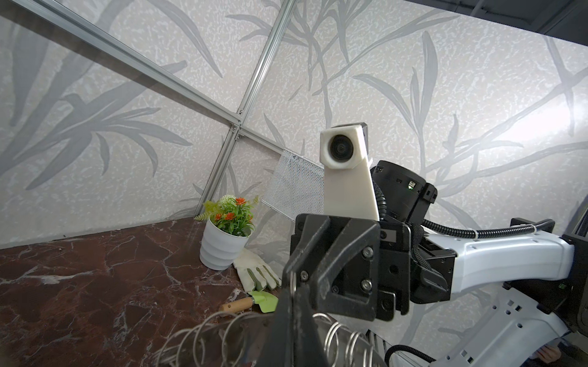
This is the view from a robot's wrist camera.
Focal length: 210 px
- Need depth of the point at (x=59, y=171) from the camera.
- 416 mm.
- Tell me the depth offset from the point at (x=510, y=254) to the point at (x=272, y=37).
- 510 mm.
- Compute the depth of the point at (x=305, y=57) in camera coordinates.
- 760 mm.
- Which is closer to where the photo was taken from, the point at (x=364, y=304) or the point at (x=281, y=90)?
- The point at (x=364, y=304).
- Estimate how far from the lens the point at (x=408, y=237) is.
- 164 mm.
